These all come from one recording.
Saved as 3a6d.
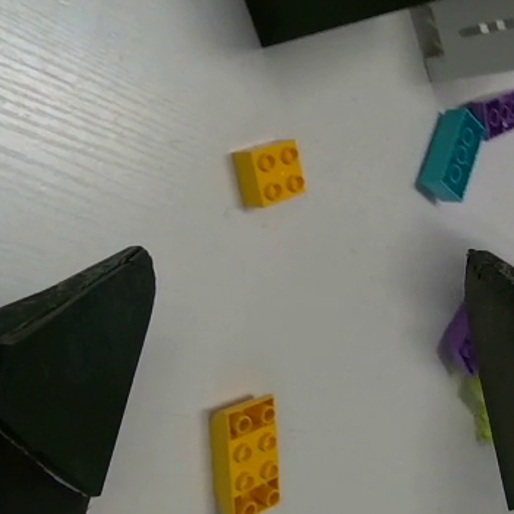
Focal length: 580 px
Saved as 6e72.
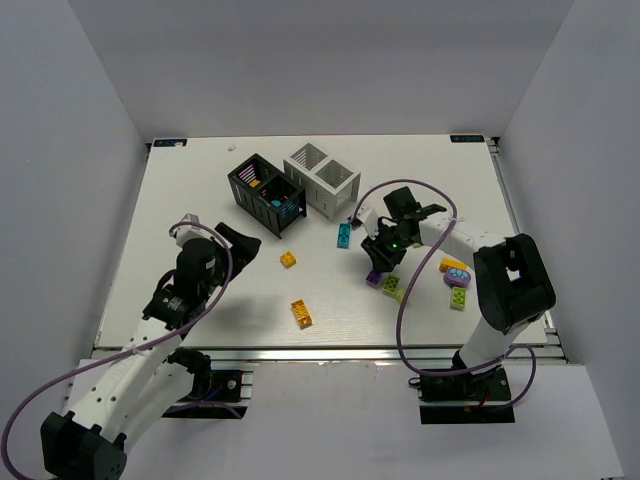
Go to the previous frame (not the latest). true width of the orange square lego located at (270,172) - 3.7 centimeters
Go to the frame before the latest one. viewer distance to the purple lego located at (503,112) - 47.1 centimeters
